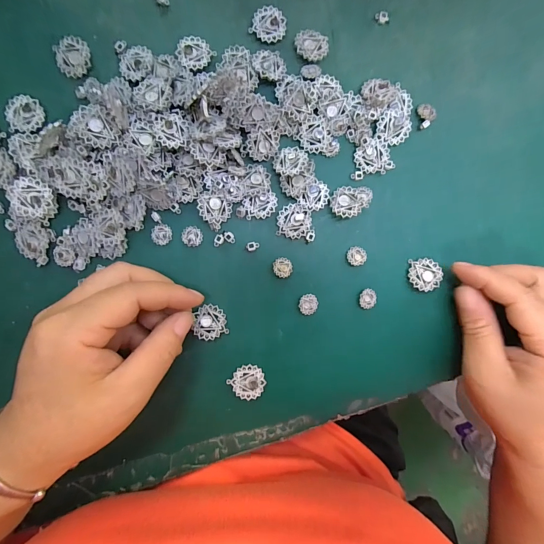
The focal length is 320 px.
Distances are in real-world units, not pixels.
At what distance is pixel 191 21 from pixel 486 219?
24.9 centimetres

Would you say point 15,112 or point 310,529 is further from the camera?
point 15,112

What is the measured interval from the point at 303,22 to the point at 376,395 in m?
0.265

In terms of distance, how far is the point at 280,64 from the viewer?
0.703 feet

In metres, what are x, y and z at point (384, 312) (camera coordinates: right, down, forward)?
(0.081, 0.029, 0.227)

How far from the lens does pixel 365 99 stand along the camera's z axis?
0.710ft

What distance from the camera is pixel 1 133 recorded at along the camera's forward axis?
8.04 inches

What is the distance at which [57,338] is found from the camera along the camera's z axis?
146mm

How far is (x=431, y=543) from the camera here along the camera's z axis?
0.177 m

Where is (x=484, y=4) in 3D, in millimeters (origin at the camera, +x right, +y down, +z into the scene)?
(152, -192, 226)

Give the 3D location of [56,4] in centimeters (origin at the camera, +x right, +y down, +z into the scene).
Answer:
(-14.1, -17.4, 20.5)

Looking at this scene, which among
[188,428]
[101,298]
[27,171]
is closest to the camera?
[101,298]

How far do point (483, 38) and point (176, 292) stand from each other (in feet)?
0.912

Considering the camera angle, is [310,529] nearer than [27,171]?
Yes

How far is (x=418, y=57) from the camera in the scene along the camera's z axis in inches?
8.84

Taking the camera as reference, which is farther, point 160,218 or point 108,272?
point 160,218

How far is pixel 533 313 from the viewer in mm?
178

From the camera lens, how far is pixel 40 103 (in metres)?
0.206

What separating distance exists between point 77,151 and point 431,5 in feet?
0.861

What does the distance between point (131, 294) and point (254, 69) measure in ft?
0.539

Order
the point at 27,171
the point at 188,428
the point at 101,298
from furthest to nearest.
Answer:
1. the point at 188,428
2. the point at 27,171
3. the point at 101,298

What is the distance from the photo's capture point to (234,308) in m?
0.220
